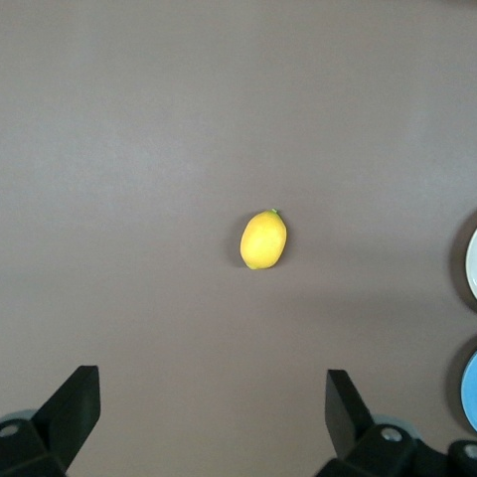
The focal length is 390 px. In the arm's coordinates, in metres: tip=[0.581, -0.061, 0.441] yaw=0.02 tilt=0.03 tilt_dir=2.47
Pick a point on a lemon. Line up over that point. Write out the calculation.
Lemon: at (264, 236)
Spot straight below the gripper: (238, 263)
Offset right in the picture ≈ 0.039 m
Offset up in the picture ≈ 0.045 m
Picture right, in the arm's axes = (cos(yaw), sin(yaw)) = (cos(0.02), sin(0.02)) = (1.000, 0.020)
Picture up, in the arm's axes = (-sin(yaw), cos(yaw)) = (-0.020, 1.000)
Move = offset right * picture right + offset up * picture up = 0.039 * (1.000, 0.020) + 0.045 * (-0.020, 1.000) = (0.038, 0.046) m
Goal = tip + move = (0.581, -0.061) + (0.038, 0.046) = (0.619, -0.015) m
Distance to move = sqrt(0.038^2 + 0.046^2) = 0.060 m
Lined up already (within 0.02 m)? 0.060 >= 0.02, so no
